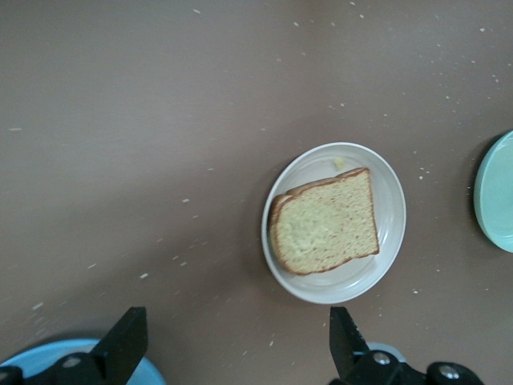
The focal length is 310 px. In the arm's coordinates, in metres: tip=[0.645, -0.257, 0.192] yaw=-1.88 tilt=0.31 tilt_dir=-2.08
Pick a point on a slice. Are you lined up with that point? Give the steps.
Slice: pixel (323, 220)
Where the gripper would land: (198, 228)
Gap right in the picture ≈ 0.146 m
Gap up in the picture ≈ -0.001 m
Picture right, in the arm's axes = (cos(yaw), sin(yaw)) = (cos(-1.88), sin(-1.88)) = (-0.304, -0.953)
Picture up, in the arm's axes = (-sin(yaw), cos(yaw)) = (0.953, -0.304)
Move = gap right × picture right + gap up × picture up = 0.146 × (-0.304, -0.953) + (-0.001) × (0.953, -0.304) = (-0.045, -0.139) m
Target = tip + move = (0.645, -0.257) + (-0.045, -0.139) = (0.600, -0.396) m
Length of the move = √((-0.045)² + (-0.139)²) = 0.146 m
Lined up (within 0.02 m)? 0.146 ≥ 0.02, so no
